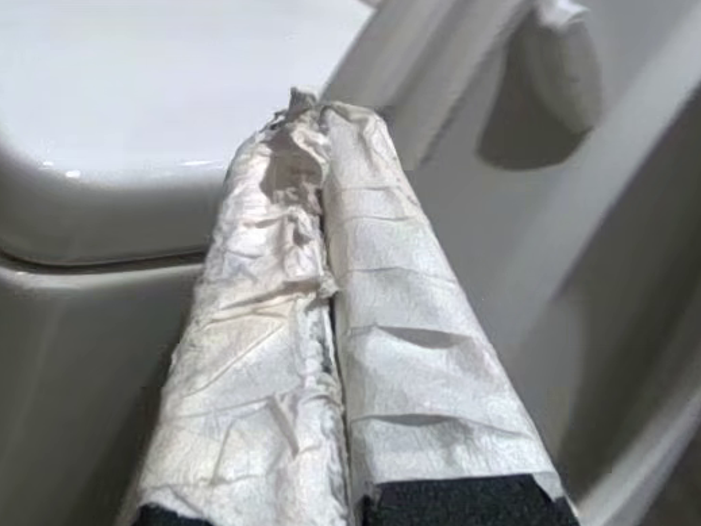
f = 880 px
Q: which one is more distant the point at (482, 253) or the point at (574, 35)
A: The point at (482, 253).
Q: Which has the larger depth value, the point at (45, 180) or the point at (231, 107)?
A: The point at (231, 107).
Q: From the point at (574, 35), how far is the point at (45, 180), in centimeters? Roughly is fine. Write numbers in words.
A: Twelve centimetres.
